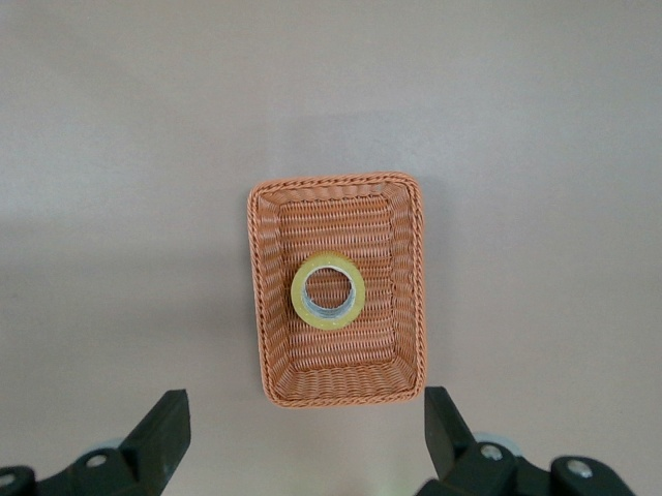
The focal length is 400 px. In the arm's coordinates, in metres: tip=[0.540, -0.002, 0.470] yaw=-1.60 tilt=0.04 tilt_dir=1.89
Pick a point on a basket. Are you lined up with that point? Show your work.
Basket: pixel (336, 181)
Going straight down, the gripper lands at: (334, 249)
Error right in the picture ≈ 0.005 m
Error up in the picture ≈ 0.103 m
Picture right, in the arm's axes = (cos(yaw), sin(yaw)) = (cos(-1.60), sin(-1.60)) = (-0.029, -1.000)
Picture up, in the arm's axes = (-sin(yaw), cos(yaw)) = (1.000, -0.029)
Move = error right × picture right + error up × picture up = 0.005 × (-0.029, -1.000) + 0.103 × (1.000, -0.029) = (0.103, -0.008) m
Goal = tip + move = (0.540, -0.002) + (0.103, -0.008) = (0.643, -0.010) m
Distance to move = √(0.103² + (-0.008)²) = 0.103 m
Lined up (within 0.02 m)? 0.103 ≥ 0.02, so no
